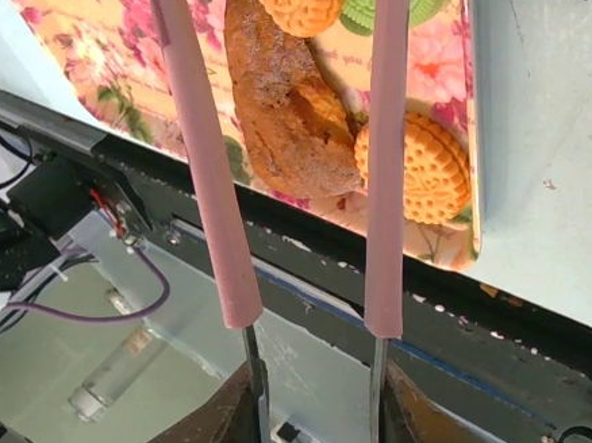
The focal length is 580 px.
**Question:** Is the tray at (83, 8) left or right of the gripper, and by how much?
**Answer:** 12.6 cm left

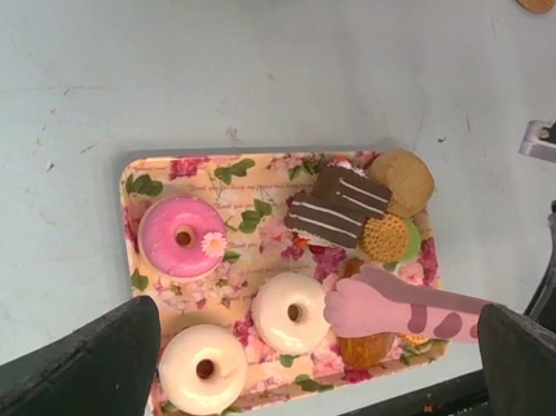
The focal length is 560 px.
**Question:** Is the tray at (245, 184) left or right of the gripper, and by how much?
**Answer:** 6.5 cm left

